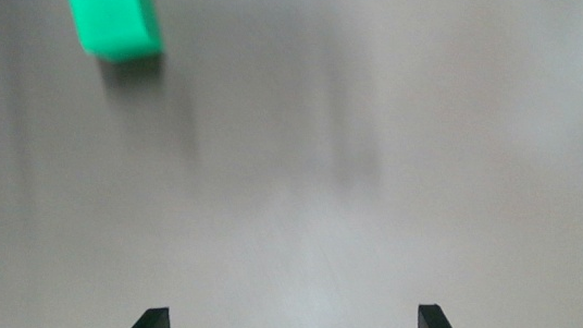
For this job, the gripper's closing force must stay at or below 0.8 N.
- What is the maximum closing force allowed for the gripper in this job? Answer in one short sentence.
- The maximum closing force allowed is 0.8 N.
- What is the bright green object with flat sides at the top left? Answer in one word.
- Block
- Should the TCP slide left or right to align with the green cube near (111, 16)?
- Left.
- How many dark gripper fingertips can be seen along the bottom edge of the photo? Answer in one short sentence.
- There are two dark gripper fingertips.
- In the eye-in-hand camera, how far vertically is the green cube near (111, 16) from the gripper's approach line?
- Up: 12.8 centimetres.
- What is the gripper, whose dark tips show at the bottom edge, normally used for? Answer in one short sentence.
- It is used for grasping and holding objects.
